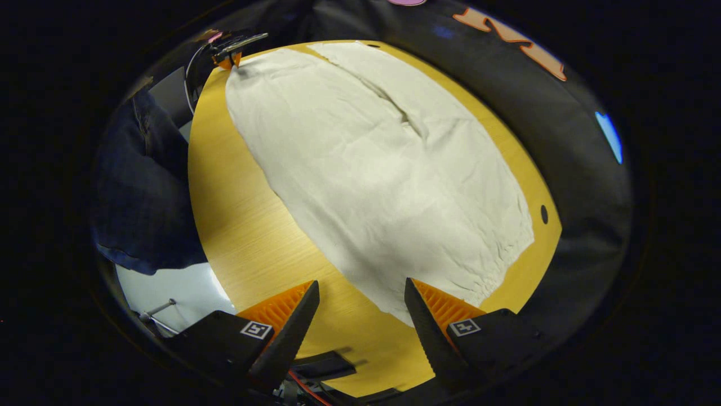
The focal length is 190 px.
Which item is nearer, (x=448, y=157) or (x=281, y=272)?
(x=281, y=272)

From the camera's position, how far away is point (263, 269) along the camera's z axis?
15.5cm

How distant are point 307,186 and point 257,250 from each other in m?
0.094

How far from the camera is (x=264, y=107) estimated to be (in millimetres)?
205

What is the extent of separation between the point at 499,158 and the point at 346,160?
0.959 ft

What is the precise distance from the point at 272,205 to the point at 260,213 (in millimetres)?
17

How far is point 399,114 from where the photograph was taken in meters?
0.240

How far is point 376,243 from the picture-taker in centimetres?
17.5

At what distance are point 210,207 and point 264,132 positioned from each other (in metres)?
0.129

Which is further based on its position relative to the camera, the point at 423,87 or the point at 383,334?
the point at 423,87

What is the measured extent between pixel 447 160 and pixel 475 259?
0.155m

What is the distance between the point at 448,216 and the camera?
19.4cm

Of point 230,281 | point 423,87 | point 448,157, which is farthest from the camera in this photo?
point 423,87

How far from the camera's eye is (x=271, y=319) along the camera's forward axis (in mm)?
76

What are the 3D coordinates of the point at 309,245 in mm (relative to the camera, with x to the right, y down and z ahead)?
(-51, 42, 170)

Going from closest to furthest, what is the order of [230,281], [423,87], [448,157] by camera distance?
[230,281], [448,157], [423,87]

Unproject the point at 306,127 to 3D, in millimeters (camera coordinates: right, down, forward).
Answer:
(-71, -118, 204)

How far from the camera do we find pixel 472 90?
35.2 cm

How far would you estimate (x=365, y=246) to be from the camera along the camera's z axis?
0.568ft

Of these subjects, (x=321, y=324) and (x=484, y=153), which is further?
(x=484, y=153)

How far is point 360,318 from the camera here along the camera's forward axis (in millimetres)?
156

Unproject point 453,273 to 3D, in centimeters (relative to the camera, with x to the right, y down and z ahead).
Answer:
(10.6, 8.6, 17.6)

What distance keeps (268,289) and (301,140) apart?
19.6cm
